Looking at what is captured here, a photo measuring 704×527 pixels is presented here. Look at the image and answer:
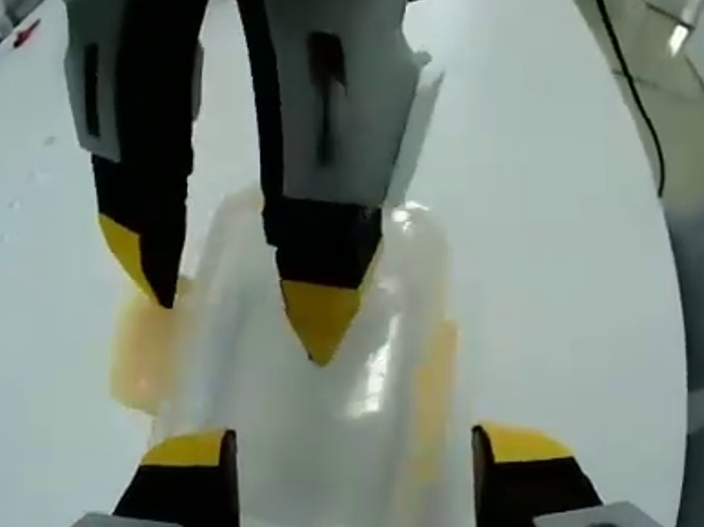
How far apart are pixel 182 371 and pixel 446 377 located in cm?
15.7

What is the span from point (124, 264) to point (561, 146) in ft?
1.04

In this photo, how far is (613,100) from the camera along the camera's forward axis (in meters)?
0.31

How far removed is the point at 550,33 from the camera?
1.182 ft

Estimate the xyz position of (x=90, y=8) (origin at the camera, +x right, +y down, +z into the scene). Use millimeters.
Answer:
(-67, -63, 64)

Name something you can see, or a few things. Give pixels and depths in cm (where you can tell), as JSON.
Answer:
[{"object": "white table", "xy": [566, 178], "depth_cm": 26.6}, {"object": "cable", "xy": [604, 9]}, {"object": "clear plastic container", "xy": [359, 360]}, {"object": "yellow latch", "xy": [139, 360]}]

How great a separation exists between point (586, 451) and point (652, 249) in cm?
16.6

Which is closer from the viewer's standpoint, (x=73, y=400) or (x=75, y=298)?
(x=73, y=400)

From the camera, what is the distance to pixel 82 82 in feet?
0.26

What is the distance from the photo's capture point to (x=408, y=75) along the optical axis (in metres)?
0.06

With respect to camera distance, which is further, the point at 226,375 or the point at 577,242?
the point at 577,242

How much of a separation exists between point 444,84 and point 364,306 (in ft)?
0.71

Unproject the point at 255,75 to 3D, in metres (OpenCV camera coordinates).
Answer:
(-0.019, -0.037, 0.069)

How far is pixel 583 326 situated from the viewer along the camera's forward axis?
217 mm

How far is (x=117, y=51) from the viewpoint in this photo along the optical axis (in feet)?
0.24

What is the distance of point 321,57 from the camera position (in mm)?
62

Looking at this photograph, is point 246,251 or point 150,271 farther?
point 246,251

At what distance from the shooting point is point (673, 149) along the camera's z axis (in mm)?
1301
